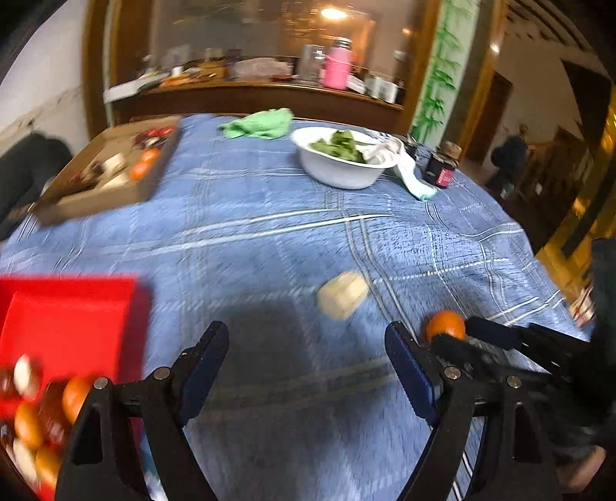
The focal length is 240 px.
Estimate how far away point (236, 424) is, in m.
0.113
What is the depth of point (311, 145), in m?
0.304
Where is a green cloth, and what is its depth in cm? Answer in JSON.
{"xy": [261, 123], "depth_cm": 41.2}
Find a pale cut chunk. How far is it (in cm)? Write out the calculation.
Position in the image: (342, 295)
Edges: (323, 313), (361, 275)
Apparent size = sqrt((361 - 323)^2 + (313 - 275)^2) = 54 px
Real size ≈ 4.0 cm
Depth = focal length * real size / apparent size = 240 * 4.0 / 54 = 17.8 cm
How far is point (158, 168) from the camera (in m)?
0.263
